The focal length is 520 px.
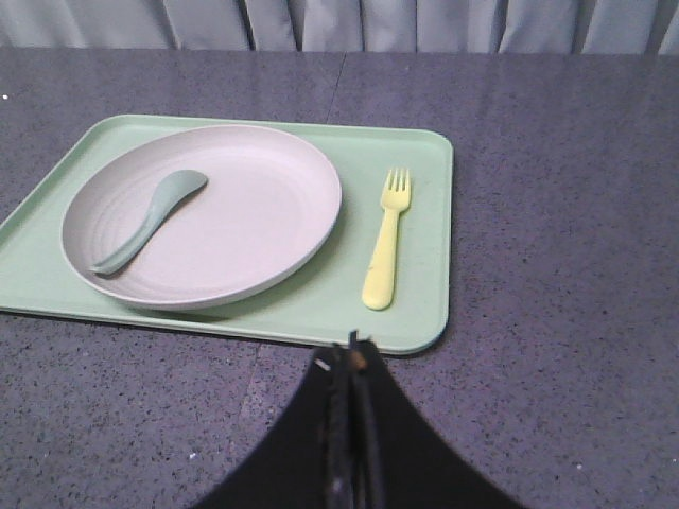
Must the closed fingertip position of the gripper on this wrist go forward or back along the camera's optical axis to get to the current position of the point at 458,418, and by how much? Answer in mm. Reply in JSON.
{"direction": "forward", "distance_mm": 199}

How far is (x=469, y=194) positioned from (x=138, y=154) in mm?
306

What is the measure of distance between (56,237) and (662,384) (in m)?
0.468

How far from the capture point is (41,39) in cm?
75.3

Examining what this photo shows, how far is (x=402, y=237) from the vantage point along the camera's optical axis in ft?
1.409

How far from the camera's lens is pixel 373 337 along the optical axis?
358 millimetres

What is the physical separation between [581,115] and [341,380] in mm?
550

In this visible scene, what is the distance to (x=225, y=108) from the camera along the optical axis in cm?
60.3

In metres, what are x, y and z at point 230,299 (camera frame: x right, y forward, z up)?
(-0.073, 0.360, -0.039)

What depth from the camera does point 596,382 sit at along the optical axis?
1.079 feet

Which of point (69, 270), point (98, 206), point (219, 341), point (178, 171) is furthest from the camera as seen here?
point (178, 171)

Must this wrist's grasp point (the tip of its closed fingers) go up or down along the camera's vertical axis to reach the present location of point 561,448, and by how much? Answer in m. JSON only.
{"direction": "down", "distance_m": 0.085}

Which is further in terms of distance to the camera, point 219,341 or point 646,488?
point 219,341

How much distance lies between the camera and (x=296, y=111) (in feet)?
1.941

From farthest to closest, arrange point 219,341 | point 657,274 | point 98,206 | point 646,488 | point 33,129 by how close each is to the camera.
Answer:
point 33,129 > point 98,206 > point 657,274 > point 219,341 > point 646,488

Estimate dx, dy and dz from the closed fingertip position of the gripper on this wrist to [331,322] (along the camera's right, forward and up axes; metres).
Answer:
(-0.006, 0.252, -0.025)

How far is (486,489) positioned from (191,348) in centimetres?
32.4

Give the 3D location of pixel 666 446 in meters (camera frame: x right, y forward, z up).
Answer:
(0.187, 0.298, -0.116)

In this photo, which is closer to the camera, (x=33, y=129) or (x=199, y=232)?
(x=199, y=232)

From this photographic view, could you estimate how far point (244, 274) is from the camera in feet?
1.333

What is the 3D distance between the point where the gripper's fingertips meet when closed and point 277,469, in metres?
0.049

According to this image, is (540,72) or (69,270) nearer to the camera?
(69,270)

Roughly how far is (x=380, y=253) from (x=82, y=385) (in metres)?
0.226

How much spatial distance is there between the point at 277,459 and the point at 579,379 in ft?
1.020

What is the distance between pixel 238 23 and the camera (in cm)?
69.1

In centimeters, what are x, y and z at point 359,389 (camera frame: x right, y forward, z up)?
(0.4, 9.2, -2.6)

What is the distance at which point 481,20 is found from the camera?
25.67 inches
